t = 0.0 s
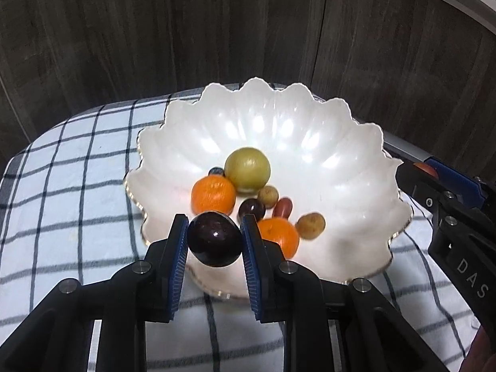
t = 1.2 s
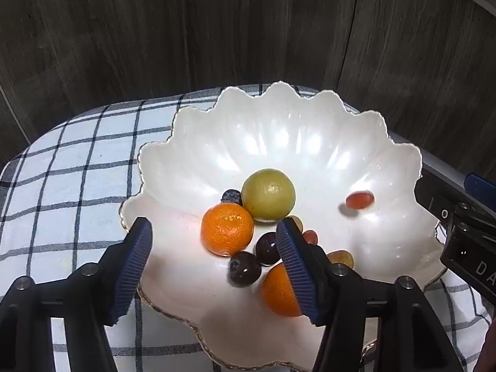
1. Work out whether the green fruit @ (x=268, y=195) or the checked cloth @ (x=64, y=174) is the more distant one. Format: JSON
{"answer": "checked cloth"}
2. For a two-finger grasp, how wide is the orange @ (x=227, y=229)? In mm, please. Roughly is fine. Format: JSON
{"answer_mm": 44}
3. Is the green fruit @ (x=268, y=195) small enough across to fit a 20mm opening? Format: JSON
{"answer": false}
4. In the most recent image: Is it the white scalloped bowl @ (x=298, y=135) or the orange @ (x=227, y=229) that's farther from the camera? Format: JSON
{"answer": "white scalloped bowl"}
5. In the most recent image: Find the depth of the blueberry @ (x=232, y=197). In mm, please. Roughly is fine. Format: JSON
{"answer_mm": 231}
